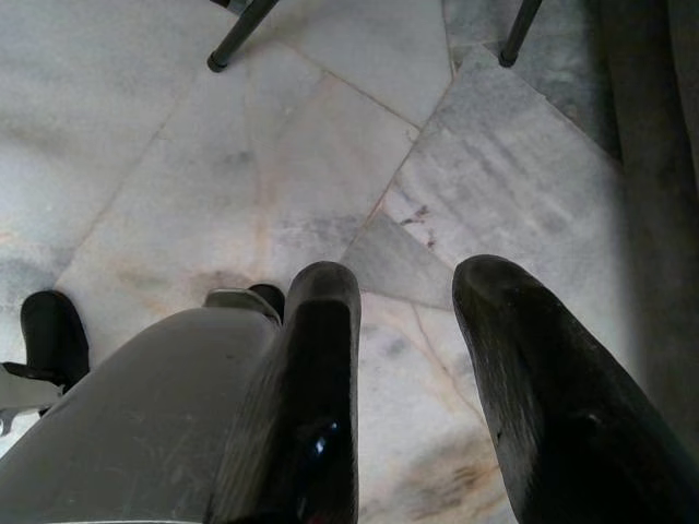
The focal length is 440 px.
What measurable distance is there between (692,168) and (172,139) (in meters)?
0.635

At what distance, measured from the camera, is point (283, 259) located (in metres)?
0.622

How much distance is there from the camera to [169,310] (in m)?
0.605

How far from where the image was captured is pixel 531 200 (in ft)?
2.152

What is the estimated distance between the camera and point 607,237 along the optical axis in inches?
26.23

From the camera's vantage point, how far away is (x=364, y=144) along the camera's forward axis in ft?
2.079

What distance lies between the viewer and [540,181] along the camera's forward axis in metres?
0.657

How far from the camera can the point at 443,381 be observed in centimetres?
63.8

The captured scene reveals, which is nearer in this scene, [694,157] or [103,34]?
[694,157]

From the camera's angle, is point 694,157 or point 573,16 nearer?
point 694,157

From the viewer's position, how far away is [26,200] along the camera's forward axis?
59.1cm

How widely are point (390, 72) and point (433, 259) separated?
0.279 m

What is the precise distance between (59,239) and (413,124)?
0.518 metres

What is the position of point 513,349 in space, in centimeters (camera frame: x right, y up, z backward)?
(2.5, -1.5, -6.8)

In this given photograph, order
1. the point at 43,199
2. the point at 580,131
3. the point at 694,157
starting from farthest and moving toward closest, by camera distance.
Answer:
the point at 580,131, the point at 43,199, the point at 694,157

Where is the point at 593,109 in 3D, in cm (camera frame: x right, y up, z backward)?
(36.8, 22.3, -66.5)

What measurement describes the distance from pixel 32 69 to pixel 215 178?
0.286 meters

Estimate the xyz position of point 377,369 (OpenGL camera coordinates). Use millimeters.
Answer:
(38, -162, -631)

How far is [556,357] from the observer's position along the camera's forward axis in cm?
6.3

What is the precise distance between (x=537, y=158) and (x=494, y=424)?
65.4 cm

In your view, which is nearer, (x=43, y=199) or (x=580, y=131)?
(x=43, y=199)

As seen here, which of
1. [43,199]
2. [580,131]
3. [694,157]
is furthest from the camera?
[580,131]

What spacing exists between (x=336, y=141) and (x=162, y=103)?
24.8 centimetres
